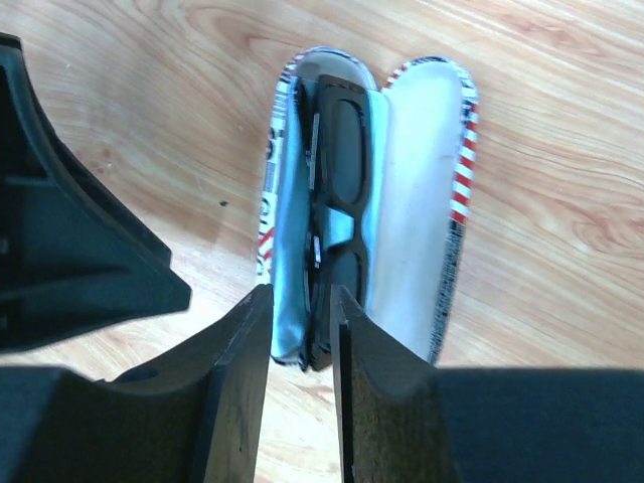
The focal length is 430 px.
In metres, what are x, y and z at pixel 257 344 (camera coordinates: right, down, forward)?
(-0.017, 0.026, 0.111)

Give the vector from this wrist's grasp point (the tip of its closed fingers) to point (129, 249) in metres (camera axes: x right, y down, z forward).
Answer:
(-0.069, -0.016, 0.021)

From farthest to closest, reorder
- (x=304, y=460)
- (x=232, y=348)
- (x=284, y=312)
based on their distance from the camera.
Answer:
(x=304, y=460)
(x=284, y=312)
(x=232, y=348)

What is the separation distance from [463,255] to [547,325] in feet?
0.21

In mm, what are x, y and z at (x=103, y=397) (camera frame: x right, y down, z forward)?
(-21, 15, 40)

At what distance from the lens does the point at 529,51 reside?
0.23m

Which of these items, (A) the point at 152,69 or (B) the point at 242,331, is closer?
(B) the point at 242,331

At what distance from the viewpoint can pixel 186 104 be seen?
25.1 cm

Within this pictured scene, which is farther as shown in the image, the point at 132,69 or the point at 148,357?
the point at 148,357

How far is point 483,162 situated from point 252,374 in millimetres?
186

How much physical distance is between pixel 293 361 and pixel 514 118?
174 mm

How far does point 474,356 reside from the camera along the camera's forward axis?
0.833ft

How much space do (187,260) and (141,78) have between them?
0.362ft

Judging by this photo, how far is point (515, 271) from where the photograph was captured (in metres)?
0.24

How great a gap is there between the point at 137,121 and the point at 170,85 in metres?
0.03

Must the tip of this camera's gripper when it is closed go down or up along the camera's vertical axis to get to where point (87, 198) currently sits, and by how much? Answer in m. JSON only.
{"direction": "up", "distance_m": 0.034}

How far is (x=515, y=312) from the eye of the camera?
248 mm

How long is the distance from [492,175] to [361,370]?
0.631ft

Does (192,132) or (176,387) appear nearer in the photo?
(176,387)

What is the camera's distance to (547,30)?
22.5cm

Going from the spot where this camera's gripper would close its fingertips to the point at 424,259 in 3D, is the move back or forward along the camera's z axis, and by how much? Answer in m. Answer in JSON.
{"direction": "forward", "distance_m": 0.063}

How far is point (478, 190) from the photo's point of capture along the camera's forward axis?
24.0cm

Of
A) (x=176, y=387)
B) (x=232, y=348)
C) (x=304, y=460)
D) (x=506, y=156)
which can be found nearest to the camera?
(x=176, y=387)

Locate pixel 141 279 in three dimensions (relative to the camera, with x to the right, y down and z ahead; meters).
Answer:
(-0.075, 0.016, 0.179)

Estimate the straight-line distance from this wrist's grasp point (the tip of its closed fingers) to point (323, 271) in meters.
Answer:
0.07

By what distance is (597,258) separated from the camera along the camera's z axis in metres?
0.24

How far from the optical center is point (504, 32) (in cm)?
22.7
